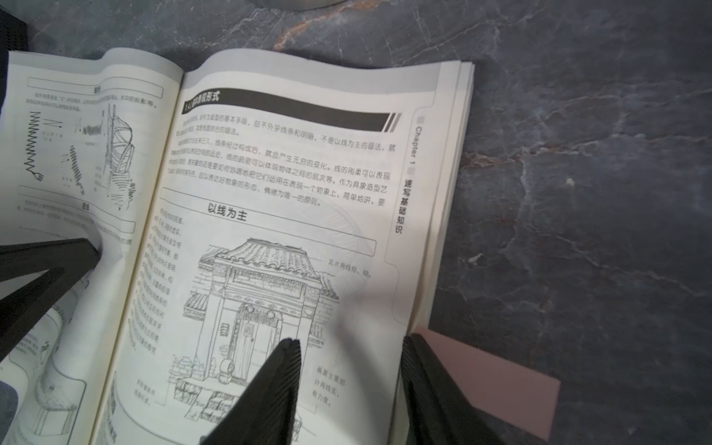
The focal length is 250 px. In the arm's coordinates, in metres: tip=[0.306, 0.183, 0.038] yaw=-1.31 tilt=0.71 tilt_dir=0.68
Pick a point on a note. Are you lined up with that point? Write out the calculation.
Note: at (489, 381)
Where the gripper would land if lowered straight down: (364, 345)
Offset right in the picture ≈ 0.050 m
Offset up in the picture ≈ -0.011 m
Picture right, in the arm's axes = (cos(yaw), sin(yaw)) = (cos(-1.31), sin(-1.31)) = (0.258, -0.966)
Picture up, in the arm's axes = (-sin(yaw), cos(yaw)) = (0.966, 0.258)
Move = offset right · picture right + offset up · picture up = 0.050 · (0.258, -0.966) + (-0.011) · (0.966, 0.258) = (0.002, -0.051) m
New position = tip + move = (0.306, 0.183) + (0.002, -0.051) = (0.308, 0.132) m
Distance to move = √(0.002² + (-0.051)²) = 0.051 m
Lined up (within 0.02 m)? 0.051 ≥ 0.02, so no
